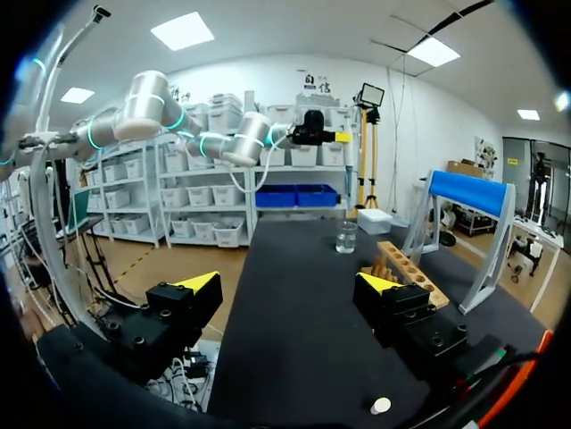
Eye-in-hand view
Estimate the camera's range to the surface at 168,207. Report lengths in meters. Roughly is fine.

Depth: 1.95 meters.

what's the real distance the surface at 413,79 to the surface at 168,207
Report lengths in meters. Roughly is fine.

Just about 4.18 meters.

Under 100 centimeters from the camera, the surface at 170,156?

no

